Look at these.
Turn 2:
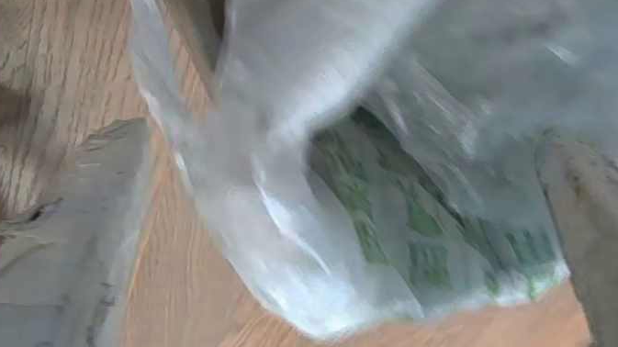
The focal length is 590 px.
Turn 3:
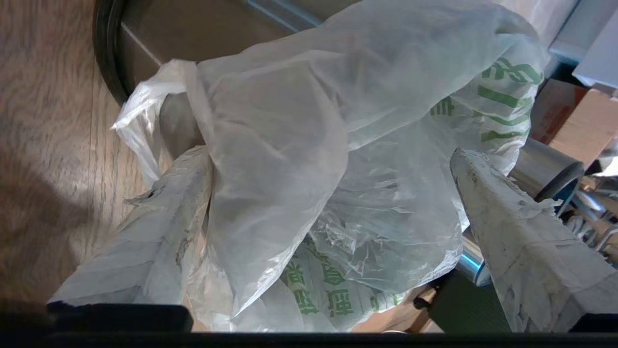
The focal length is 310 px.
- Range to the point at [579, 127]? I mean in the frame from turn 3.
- 35.4 in
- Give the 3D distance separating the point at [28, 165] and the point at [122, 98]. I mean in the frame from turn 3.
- 4.6 in
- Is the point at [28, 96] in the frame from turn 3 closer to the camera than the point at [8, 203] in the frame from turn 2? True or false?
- true
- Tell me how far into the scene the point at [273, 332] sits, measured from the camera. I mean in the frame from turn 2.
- 30.9 in
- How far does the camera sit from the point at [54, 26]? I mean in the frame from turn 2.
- 16.2 in
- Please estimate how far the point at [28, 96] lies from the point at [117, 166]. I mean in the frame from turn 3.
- 4.3 in
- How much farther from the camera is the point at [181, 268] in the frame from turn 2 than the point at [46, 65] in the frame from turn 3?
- 13.5 in
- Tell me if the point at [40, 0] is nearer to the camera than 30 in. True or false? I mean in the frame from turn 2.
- true
